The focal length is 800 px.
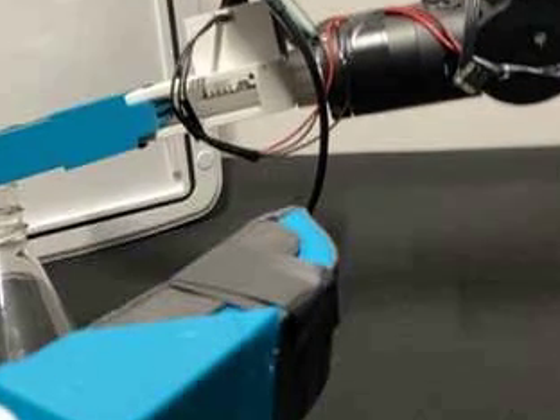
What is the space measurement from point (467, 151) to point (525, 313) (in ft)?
1.006

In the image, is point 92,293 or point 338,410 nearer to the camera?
point 338,410

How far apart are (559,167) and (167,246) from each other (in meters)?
0.346

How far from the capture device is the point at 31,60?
60.2 cm

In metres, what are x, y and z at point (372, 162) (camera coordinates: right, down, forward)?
(0.088, -0.046, 0.787)

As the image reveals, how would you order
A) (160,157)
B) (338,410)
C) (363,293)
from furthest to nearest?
(160,157)
(363,293)
(338,410)

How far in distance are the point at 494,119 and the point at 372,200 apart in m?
0.175

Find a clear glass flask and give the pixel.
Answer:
(6,295)

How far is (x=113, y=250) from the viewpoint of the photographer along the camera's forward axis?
65.4 cm

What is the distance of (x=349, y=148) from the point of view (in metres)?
0.818

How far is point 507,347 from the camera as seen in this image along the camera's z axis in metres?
0.480

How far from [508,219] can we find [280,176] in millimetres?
220

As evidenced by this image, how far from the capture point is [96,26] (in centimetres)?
61.6

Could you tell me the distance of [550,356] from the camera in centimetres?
47.0

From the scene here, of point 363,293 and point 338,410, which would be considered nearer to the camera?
point 338,410

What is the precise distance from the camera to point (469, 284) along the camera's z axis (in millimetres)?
549

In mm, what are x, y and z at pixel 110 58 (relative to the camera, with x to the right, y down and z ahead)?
(-136, -122, 629)

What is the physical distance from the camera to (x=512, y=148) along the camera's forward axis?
0.789 m
